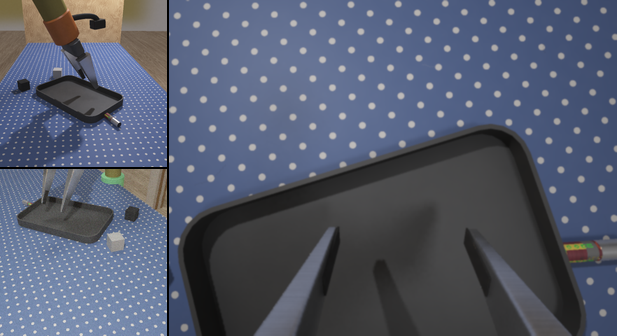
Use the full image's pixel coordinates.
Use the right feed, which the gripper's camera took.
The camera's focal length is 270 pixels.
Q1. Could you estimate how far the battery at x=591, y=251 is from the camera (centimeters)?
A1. about 18.8 centimeters

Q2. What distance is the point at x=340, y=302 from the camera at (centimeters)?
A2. about 19.2 centimeters

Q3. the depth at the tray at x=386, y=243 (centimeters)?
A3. about 19.6 centimeters

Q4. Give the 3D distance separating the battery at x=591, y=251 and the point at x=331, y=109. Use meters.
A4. about 0.213 meters

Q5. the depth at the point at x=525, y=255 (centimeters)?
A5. about 19.8 centimeters

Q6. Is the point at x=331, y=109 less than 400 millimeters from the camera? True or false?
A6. true

